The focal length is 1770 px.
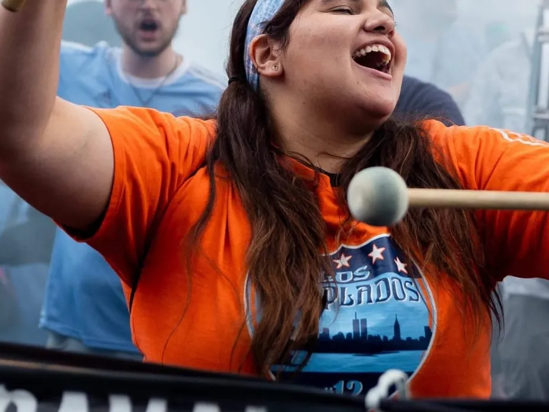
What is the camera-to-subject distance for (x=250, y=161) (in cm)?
299

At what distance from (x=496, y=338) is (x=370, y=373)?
3805mm

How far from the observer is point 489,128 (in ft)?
10.6

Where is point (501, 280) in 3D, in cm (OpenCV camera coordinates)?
(40, 13, 313)

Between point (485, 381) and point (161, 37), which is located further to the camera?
point (161, 37)

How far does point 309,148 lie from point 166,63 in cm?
347

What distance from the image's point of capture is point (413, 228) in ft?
9.41

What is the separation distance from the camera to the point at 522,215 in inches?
115

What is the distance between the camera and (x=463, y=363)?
2782 mm

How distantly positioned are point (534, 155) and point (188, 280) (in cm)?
65

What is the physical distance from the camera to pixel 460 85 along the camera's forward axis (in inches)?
268

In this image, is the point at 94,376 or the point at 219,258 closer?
the point at 94,376

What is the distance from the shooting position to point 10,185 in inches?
101

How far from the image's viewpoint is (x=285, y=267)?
106 inches

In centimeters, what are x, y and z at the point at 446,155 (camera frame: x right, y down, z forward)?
(31, -9, 314)

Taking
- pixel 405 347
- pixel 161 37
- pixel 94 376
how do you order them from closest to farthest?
pixel 94 376
pixel 405 347
pixel 161 37

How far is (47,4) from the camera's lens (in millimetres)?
2333

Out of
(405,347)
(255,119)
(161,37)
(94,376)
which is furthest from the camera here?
(161,37)

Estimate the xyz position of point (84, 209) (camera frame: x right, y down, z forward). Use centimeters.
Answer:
(-28, 1, 260)

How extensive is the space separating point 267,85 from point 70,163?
0.98 meters

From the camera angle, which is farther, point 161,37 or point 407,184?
point 161,37

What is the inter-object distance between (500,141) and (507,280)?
11.6 ft

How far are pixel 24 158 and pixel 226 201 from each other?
0.53m
